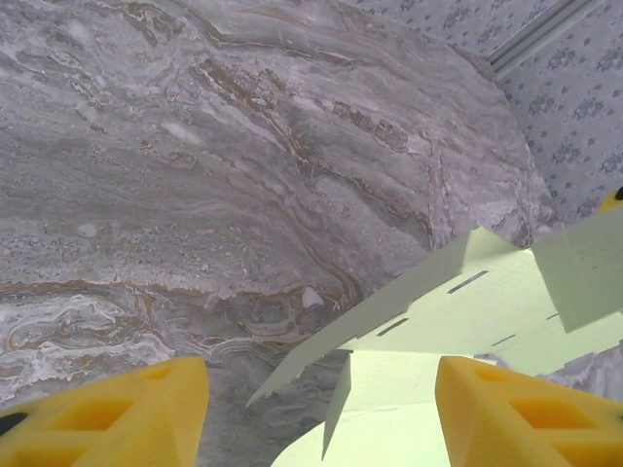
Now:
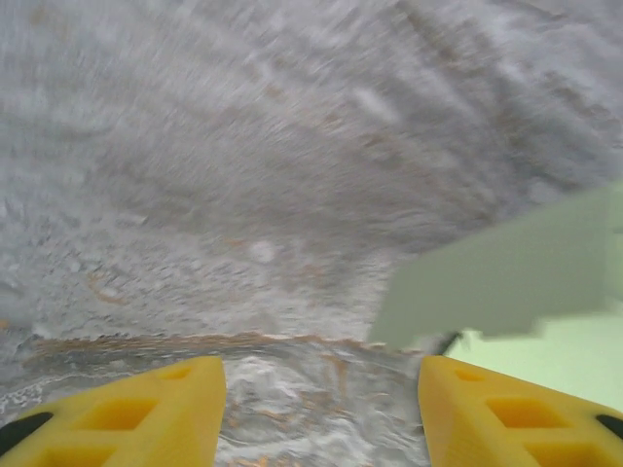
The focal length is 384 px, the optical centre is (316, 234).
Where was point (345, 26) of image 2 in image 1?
[158, 80]
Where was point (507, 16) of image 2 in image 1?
[303, 64]
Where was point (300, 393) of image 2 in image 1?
[116, 317]
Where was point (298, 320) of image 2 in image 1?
[115, 272]
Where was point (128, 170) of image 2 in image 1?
out of view
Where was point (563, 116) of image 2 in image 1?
[350, 132]
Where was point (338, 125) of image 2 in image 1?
[150, 147]
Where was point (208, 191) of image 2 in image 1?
[45, 193]
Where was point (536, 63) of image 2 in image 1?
[328, 96]
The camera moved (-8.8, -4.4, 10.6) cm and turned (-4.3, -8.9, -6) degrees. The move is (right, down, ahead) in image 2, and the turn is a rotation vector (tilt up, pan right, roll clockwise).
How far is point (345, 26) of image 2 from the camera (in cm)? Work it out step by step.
Same point in image 1: (158, 80)
Lens distortion: small
Without the rotation = (158, 80) rotated by (4.3, 8.9, 6) degrees = (238, 41)
Parallax in x = 238 - 345 = -107 px
Pixels from centre = 238 - 316 = -78 px
Depth = (focal length · move right - pixels from centre · move ahead) / parallax = (384 · (-8.8) - (-78) · 10.6) / (-107) = (-3379.2 - (-826.8)) / (-107) = -2552.4 / (-107) = 23.9 cm
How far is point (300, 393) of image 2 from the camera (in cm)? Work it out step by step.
Same point in image 1: (116, 317)
Lens distortion: small
Without the rotation = (116, 317) rotated by (4.3, 8.9, 6) degrees = (183, 266)
Parallax in y = 266 - 393 = -127 px
Pixels from centre = 266 - 234 = 32 px
Depth = (focal length · move down - pixels from centre · move ahead) / parallax = (384 · (-4.4) - 32 · 10.6) / (-127) = (-1689.6 - 339.2) / (-127) = -2028.8 / (-127) = 16.0 cm
